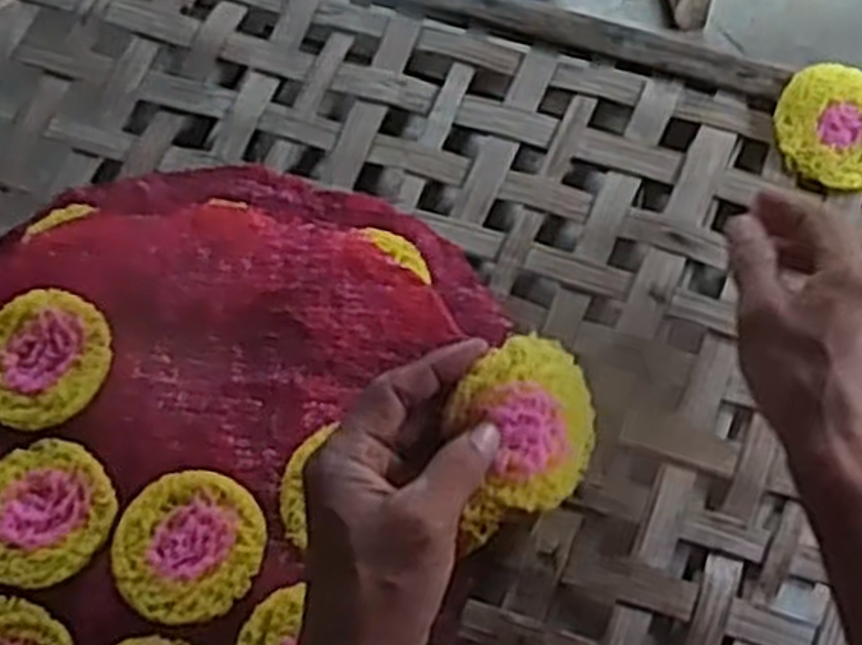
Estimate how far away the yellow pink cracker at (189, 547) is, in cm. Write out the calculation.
Endpoints: (111, 547), (265, 547)
Physical size ≈ 8.2 cm
Apparent size = 265 - 111 = 154 px
Focal length ≈ 1090 px
Distance = focal length × physical size / apparent size = 1090 × 8.2 / 154 = 58.0 cm
